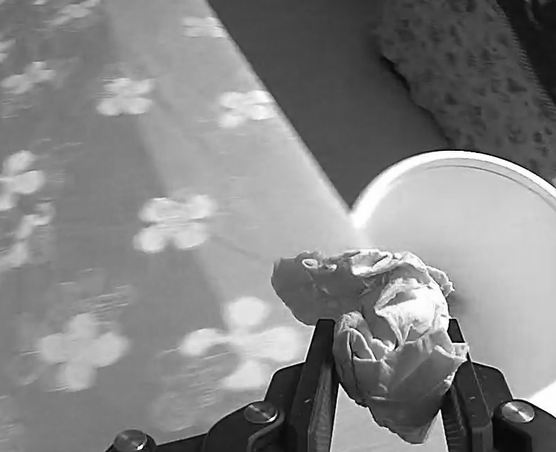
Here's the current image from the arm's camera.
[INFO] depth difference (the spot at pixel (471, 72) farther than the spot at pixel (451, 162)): 33 cm
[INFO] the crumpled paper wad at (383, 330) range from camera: 10 cm
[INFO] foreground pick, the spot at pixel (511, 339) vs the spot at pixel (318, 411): the spot at pixel (318, 411)
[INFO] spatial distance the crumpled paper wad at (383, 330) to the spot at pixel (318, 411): 3 cm
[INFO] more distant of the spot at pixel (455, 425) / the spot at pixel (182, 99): the spot at pixel (182, 99)
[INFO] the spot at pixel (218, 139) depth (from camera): 25 cm
